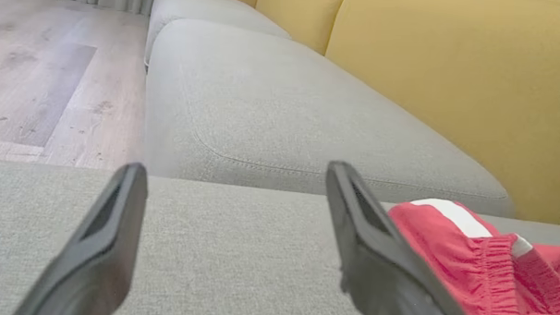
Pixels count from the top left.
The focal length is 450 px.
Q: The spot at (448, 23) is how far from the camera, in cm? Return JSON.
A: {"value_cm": 107.5}
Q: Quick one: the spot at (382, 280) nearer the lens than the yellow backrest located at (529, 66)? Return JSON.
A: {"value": true}
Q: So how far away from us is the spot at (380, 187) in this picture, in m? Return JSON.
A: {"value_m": 0.664}
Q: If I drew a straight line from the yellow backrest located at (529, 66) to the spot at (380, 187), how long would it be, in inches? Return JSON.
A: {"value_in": 16.2}
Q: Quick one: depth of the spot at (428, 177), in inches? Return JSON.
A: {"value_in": 27.9}
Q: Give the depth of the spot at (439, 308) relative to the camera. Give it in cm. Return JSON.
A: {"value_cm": 7.3}
